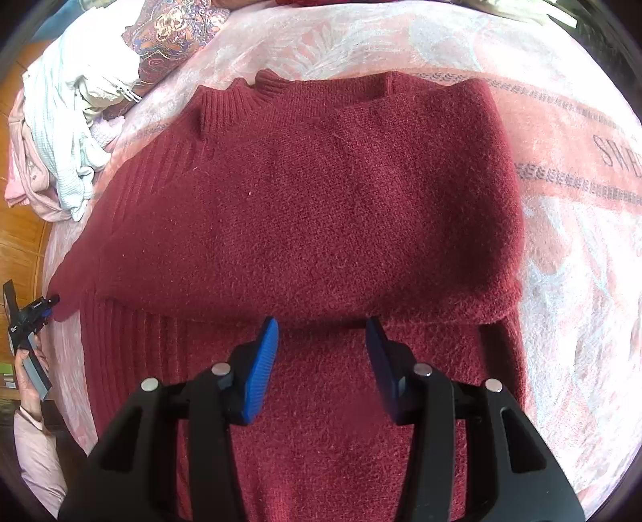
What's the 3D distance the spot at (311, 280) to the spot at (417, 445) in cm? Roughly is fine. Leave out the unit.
11

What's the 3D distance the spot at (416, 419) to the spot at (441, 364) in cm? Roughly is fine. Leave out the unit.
6

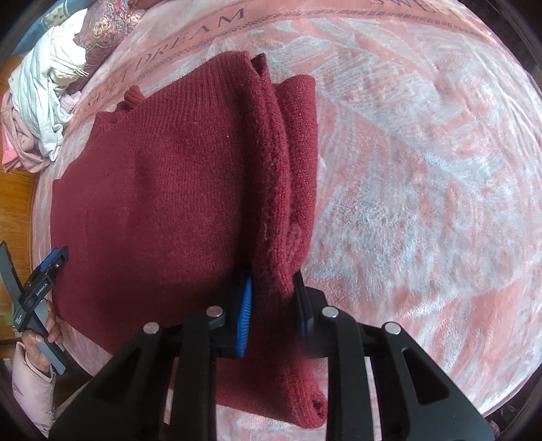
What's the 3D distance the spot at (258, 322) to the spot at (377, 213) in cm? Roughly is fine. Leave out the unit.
9

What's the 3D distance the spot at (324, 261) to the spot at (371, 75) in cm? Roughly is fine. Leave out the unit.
15

